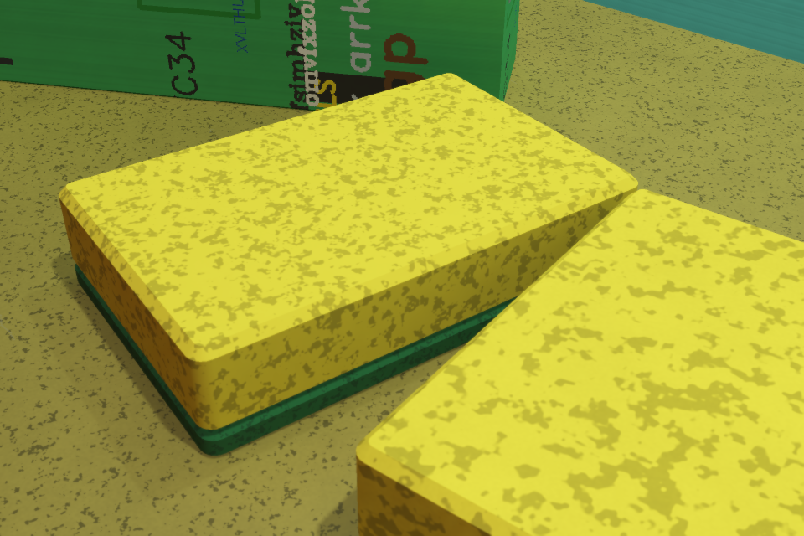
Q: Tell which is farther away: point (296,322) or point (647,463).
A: Point (296,322).
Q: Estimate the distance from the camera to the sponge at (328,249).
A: 20.2 cm.
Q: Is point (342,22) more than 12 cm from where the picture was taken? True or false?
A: True.
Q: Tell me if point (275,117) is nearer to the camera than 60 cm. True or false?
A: True.
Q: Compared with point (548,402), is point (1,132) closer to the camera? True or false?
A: False.
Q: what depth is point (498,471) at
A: 14.9 cm.
